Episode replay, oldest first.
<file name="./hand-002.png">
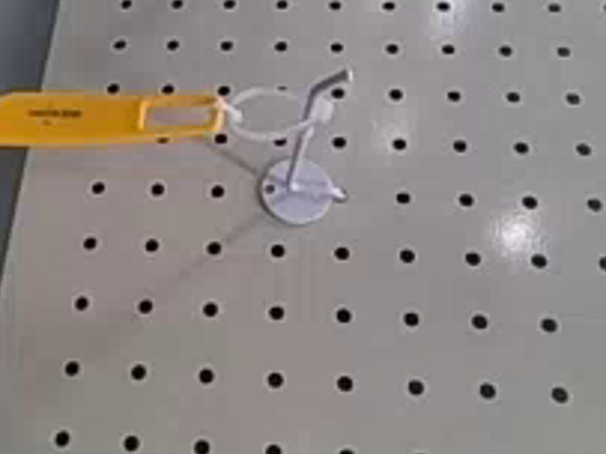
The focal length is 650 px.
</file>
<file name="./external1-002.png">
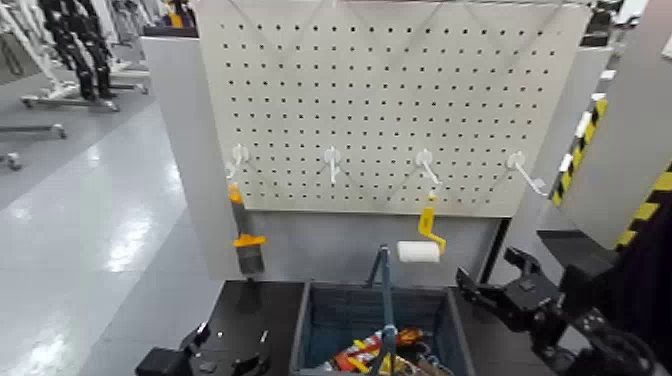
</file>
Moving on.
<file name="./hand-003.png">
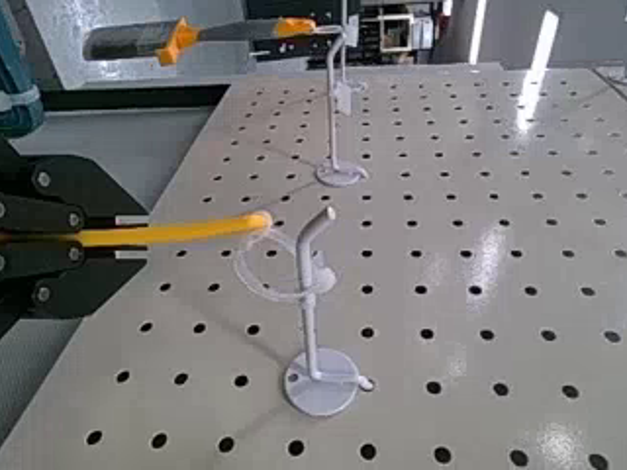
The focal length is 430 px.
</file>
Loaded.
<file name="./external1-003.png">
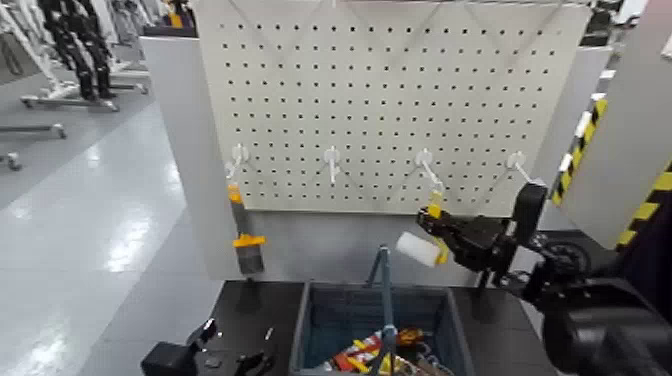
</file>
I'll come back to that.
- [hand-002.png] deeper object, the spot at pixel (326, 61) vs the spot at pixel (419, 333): The spot at pixel (326, 61)
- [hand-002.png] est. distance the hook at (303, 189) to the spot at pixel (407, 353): 9 centimeters
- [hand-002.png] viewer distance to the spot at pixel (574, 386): 29 centimeters
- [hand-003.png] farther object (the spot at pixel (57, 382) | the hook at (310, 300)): The spot at pixel (57, 382)
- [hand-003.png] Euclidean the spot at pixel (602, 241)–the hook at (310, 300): 20 centimeters
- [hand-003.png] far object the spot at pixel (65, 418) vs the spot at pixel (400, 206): The spot at pixel (400, 206)
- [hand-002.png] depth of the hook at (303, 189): 31 centimeters
